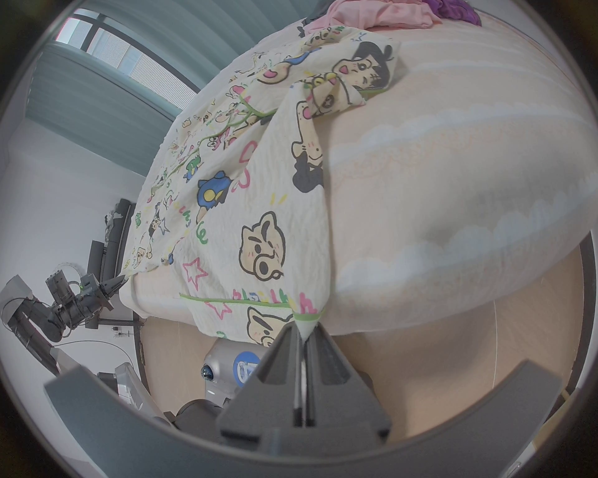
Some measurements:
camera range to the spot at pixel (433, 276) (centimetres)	6
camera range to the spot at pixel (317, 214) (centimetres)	8
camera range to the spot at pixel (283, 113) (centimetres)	9
